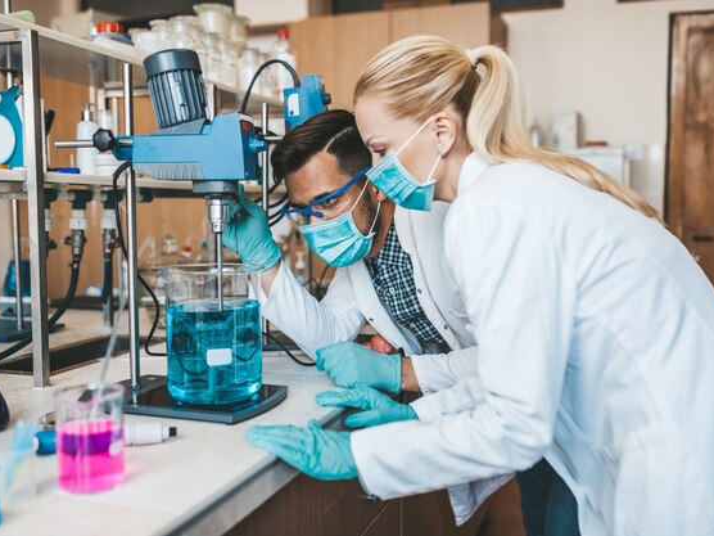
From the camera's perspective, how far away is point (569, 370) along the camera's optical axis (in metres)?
1.02

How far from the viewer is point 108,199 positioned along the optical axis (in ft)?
5.87

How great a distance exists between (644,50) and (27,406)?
388 cm

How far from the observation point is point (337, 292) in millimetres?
1680

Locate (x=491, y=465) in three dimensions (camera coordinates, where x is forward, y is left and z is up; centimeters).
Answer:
(92, -17, -26)

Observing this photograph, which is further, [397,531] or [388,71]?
[397,531]

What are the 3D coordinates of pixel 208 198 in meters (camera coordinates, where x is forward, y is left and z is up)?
(1.11, 0.23, 0.11)

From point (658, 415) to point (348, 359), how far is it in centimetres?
58

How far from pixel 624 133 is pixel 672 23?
25.5 inches

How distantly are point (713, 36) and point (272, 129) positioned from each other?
2845mm

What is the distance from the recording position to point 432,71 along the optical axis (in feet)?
3.65

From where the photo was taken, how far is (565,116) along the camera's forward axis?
156 inches

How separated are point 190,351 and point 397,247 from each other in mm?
629

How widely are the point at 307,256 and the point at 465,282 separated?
7.01ft

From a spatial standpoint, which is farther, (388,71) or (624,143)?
(624,143)

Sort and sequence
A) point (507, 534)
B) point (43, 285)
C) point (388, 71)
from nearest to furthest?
point (388, 71) < point (43, 285) < point (507, 534)

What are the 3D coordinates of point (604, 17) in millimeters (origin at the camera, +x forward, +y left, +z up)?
(4075, -1420, 1438)

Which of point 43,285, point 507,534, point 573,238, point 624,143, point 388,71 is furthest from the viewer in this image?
point 624,143

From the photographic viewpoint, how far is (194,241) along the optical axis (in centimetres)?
454

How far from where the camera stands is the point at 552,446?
1.11 m

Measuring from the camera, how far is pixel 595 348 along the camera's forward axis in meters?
0.97

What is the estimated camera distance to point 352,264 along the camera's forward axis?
1.62m

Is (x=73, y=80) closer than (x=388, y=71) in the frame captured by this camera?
No
